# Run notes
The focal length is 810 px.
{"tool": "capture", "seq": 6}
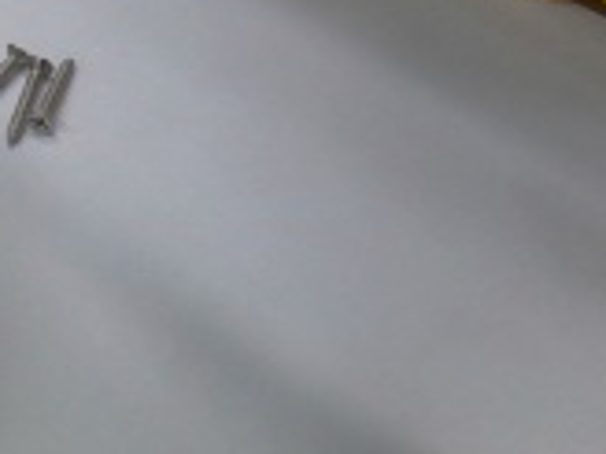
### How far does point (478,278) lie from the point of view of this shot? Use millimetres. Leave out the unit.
174

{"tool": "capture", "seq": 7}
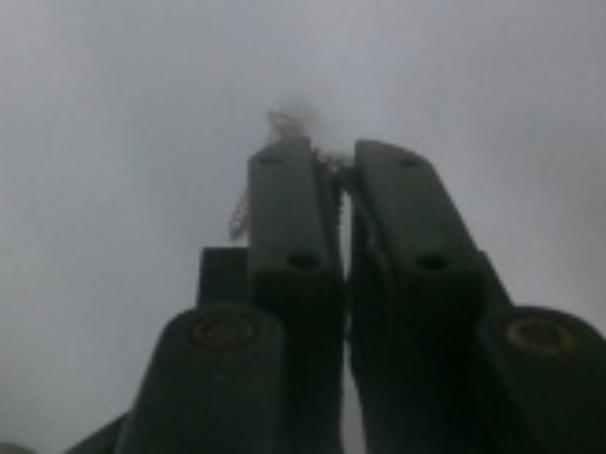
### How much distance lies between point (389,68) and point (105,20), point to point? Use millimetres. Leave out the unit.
52

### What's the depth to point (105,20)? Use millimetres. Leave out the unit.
143

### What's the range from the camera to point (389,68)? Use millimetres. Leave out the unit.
141

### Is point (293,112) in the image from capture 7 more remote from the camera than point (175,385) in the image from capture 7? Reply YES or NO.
YES

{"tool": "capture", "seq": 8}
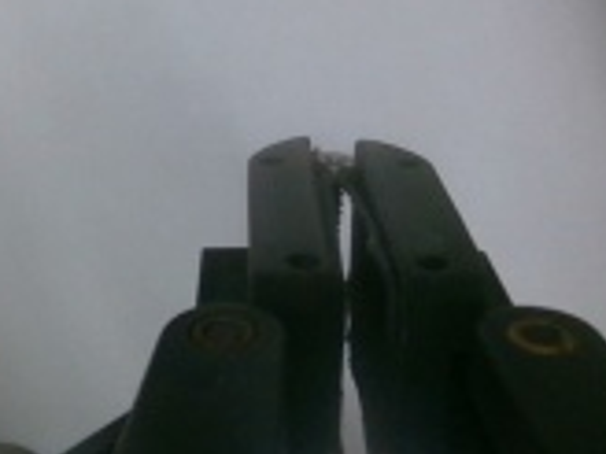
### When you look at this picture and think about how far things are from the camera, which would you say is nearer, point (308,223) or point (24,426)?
point (308,223)

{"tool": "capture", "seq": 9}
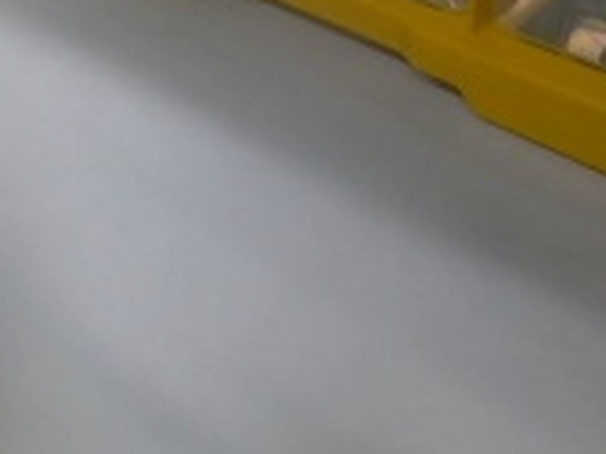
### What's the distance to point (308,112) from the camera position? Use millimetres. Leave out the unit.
271

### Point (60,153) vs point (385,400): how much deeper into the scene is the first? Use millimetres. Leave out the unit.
68

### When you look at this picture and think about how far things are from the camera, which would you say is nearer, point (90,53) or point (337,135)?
point (337,135)

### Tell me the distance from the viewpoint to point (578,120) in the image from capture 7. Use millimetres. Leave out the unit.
140

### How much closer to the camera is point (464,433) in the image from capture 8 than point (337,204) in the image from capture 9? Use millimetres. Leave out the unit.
162

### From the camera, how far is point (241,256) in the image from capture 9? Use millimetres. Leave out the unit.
229

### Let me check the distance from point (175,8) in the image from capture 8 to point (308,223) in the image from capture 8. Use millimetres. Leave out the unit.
150

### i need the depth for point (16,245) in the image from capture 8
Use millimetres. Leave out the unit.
220

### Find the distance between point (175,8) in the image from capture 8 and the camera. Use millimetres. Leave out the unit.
217

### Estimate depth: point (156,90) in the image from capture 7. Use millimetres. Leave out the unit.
144

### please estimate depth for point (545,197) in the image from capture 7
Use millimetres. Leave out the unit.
143

